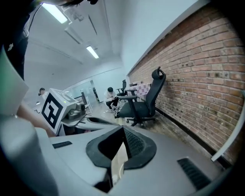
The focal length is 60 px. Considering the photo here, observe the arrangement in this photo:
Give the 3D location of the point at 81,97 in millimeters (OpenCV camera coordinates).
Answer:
(-3082, 36, 3719)

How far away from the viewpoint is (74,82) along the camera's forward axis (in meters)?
3.609

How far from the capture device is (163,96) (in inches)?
40.37

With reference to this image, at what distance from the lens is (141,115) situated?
805 millimetres

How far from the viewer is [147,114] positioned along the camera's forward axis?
803mm

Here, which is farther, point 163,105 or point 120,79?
point 120,79

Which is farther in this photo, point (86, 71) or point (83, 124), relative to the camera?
point (86, 71)

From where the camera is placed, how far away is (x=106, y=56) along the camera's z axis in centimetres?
345.4

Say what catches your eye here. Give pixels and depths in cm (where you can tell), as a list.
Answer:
- seated person (110, 96)
- black office chair (143, 103): 112.5 cm

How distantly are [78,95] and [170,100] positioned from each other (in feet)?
18.250

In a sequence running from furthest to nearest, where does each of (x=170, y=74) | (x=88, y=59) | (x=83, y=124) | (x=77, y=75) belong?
(x=77, y=75) > (x=88, y=59) > (x=170, y=74) > (x=83, y=124)

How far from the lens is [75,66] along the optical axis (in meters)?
3.304

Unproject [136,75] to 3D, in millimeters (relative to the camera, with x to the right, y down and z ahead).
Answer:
(549, -901, 2318)

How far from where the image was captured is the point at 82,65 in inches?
133.33

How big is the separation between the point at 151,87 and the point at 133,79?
2049 mm

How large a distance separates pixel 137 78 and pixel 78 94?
15.307ft

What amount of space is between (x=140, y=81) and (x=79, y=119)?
2043 mm

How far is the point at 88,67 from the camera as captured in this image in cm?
349.5
